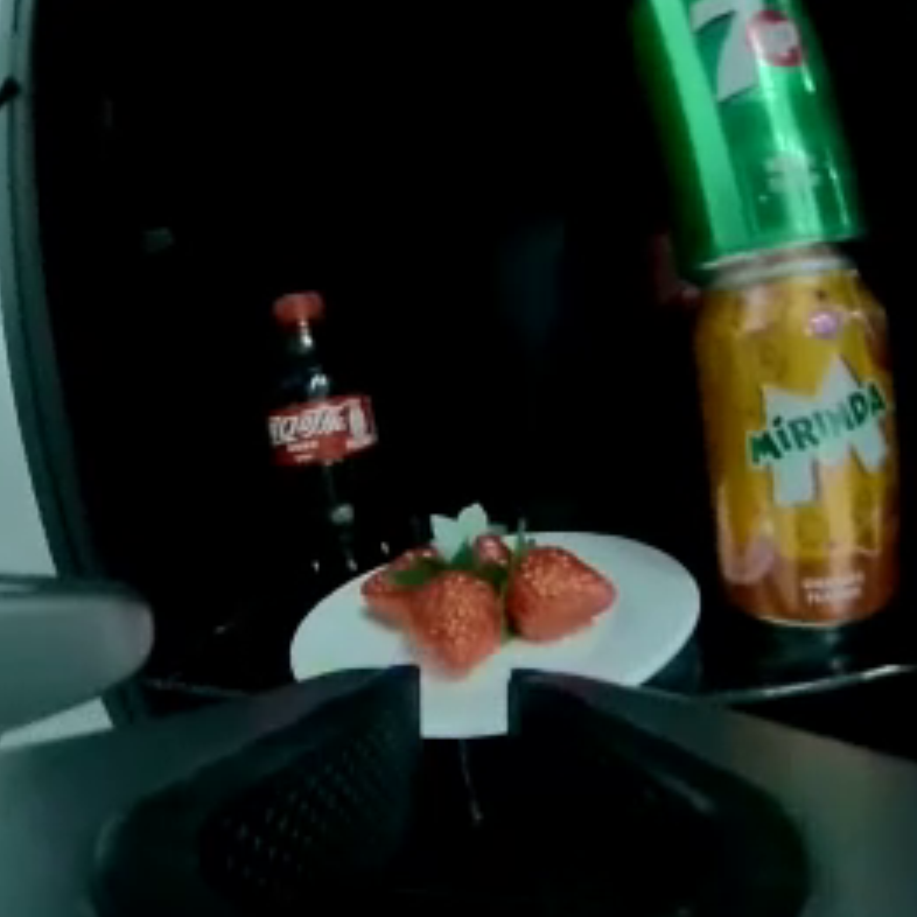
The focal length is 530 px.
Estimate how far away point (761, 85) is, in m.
0.121
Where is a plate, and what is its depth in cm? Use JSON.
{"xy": [649, 621], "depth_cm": 15.9}
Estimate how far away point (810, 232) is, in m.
0.125
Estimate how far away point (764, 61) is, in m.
0.119
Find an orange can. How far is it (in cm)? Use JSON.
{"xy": [796, 372], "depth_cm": 13.1}
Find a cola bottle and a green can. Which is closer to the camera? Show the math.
Cola bottle: pixel (320, 428), depth ≈ 26.6 cm
Green can: pixel (726, 47), depth ≈ 12.3 cm
Depths: 12.3 < 26.6
Closer: green can
